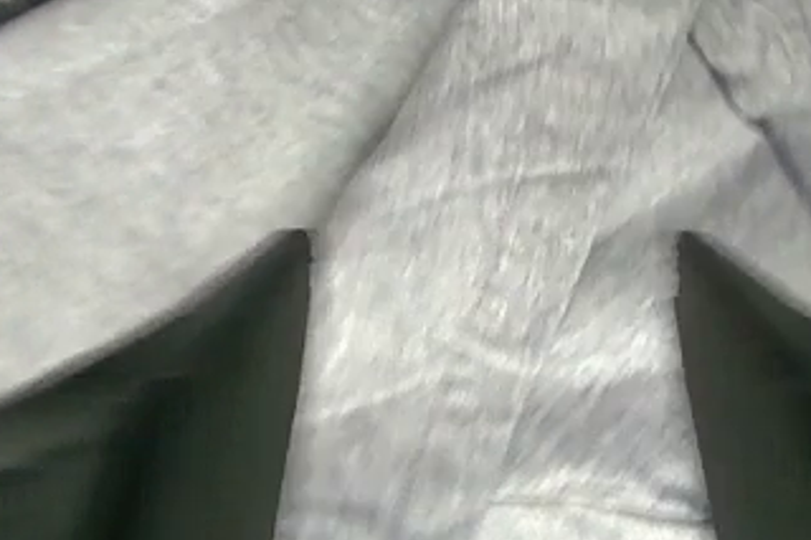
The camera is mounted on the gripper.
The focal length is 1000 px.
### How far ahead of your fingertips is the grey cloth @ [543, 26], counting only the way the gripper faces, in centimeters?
roughly 6.0 centimeters

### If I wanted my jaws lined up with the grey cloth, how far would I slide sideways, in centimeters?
1.1 centimeters right

